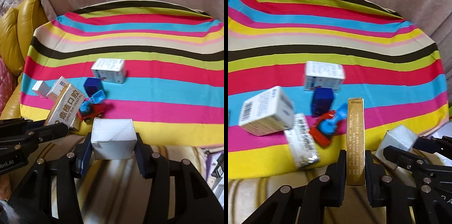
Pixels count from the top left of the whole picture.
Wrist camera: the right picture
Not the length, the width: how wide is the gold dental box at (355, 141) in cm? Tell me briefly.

Looks like 1.5 centimeters.

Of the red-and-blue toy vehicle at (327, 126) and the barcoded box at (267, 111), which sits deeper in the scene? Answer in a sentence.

The more distant is the red-and-blue toy vehicle.

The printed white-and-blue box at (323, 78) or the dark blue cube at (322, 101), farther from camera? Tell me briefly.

The printed white-and-blue box.

